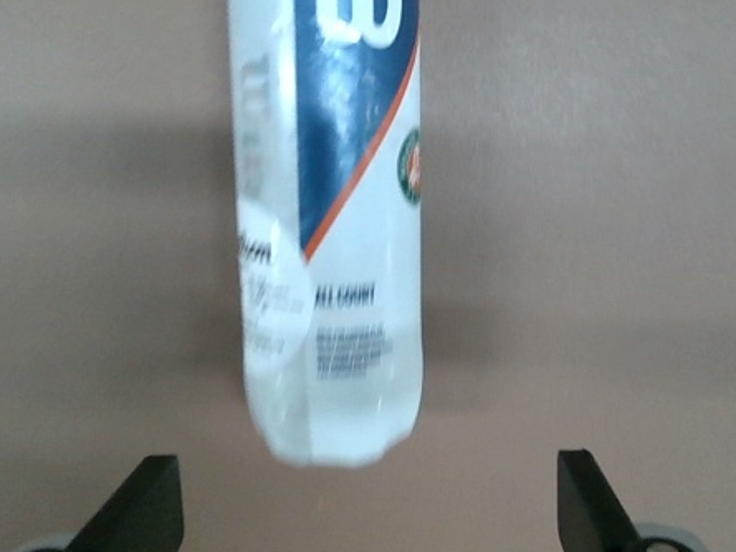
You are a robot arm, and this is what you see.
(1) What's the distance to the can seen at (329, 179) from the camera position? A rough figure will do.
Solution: Approximately 22 centimetres
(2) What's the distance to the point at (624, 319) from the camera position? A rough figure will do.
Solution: Approximately 30 centimetres
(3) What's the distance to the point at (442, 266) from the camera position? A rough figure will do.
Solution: Approximately 30 centimetres
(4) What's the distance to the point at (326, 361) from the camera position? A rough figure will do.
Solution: Approximately 23 centimetres
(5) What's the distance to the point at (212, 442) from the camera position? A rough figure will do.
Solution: Approximately 33 centimetres
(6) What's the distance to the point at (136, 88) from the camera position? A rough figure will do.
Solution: Approximately 29 centimetres
